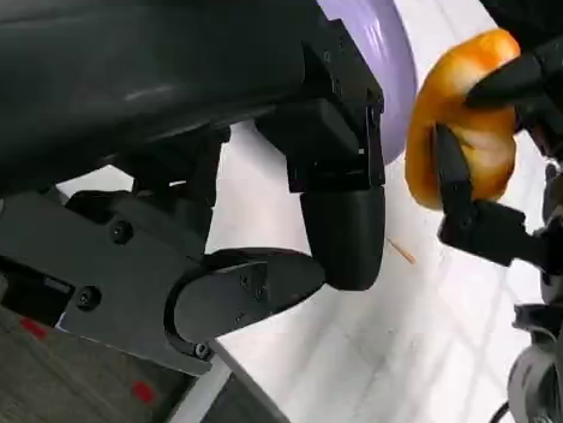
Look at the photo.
Q: Where along the depth axis is the point at (101, 185), counting from the camera (cm)?
A: Estimated at 24.3 cm.
Q: Tell me the distance from the viewpoint to the point at (75, 258). Answer in cm.
A: The camera is 7.7 cm from the point at (75, 258).
Q: Distance of the point at (468, 337) from the lens (cm)?
A: The point at (468, 337) sits about 42.6 cm away.
Q: What's the camera depth reading for the roll seen at (468, 127) (cm)?
A: 22.5 cm.
Q: depth of the plate seen at (372, 13)
Answer in cm.
A: Around 40.6 cm.
